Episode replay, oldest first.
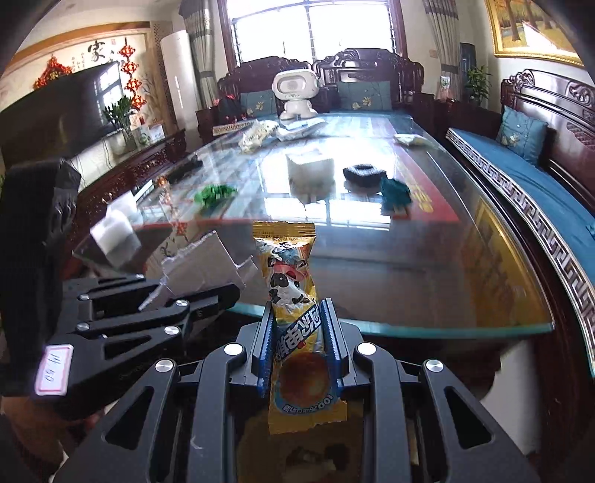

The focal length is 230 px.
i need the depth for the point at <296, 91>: About 1.025 m
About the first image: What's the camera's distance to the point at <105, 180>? About 1.156 m
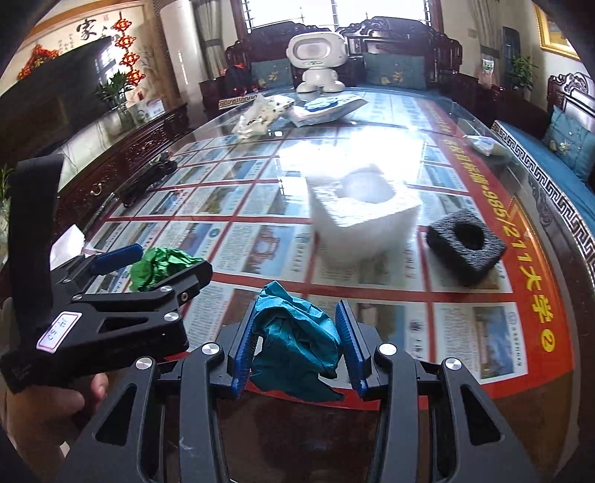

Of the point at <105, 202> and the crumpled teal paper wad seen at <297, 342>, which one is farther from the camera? The point at <105, 202>
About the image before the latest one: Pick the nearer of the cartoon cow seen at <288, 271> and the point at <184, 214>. The cartoon cow seen at <288, 271>
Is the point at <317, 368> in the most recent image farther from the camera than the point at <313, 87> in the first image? No
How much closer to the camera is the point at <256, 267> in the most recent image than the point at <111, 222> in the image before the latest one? 0.153 m
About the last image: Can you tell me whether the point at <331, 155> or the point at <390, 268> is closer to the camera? The point at <390, 268>
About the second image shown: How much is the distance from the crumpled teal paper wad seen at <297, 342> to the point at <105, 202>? About 0.540 m
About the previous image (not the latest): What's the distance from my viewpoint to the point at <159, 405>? About 0.046 m
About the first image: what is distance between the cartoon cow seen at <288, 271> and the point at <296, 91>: About 1.259 m
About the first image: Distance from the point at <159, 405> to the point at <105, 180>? About 1.812 m
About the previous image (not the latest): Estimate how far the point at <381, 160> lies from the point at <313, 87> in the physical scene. About 0.803 m
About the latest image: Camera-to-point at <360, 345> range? About 0.079 m
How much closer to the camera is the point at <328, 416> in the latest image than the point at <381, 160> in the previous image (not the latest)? 0.392 m
